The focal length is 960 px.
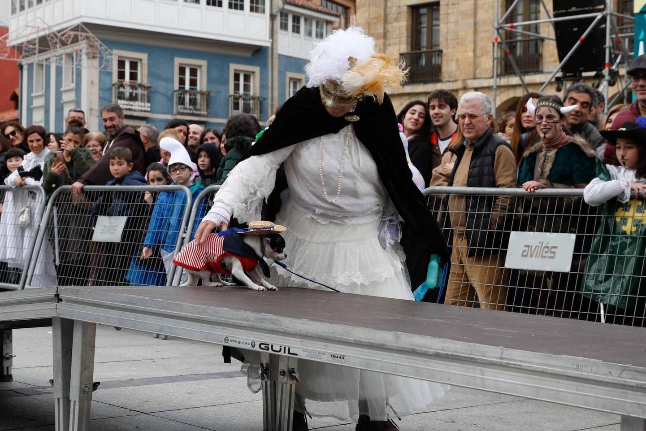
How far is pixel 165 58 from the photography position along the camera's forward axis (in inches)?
1763

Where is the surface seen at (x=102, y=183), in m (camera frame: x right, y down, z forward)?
(-2.03, -0.29, 8.86)

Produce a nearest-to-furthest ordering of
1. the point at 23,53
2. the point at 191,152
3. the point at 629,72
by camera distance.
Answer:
the point at 629,72 < the point at 191,152 < the point at 23,53

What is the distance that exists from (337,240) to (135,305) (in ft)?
3.99

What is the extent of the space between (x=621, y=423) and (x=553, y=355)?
0.77 feet

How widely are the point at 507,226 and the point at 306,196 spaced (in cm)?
183

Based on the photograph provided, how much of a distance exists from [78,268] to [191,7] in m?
38.7

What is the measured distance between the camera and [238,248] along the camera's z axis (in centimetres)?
449

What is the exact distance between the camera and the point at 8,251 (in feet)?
28.3

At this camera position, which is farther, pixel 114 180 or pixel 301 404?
pixel 114 180

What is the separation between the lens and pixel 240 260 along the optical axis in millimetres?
4527

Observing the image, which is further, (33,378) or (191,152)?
(191,152)

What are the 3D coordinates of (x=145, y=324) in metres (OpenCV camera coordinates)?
(-0.72, 0.44, 3.88)

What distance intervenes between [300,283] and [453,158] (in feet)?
9.76

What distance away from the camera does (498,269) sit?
612 cm

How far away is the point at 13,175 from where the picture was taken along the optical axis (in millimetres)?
9249

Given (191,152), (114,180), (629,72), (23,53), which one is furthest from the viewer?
(23,53)

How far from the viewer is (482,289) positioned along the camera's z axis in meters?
6.17

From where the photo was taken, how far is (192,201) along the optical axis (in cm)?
769

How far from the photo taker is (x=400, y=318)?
342cm

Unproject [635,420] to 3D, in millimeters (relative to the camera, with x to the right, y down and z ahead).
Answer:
(797, 522, 2445)

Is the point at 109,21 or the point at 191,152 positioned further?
the point at 109,21

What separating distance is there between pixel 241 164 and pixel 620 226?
232 centimetres
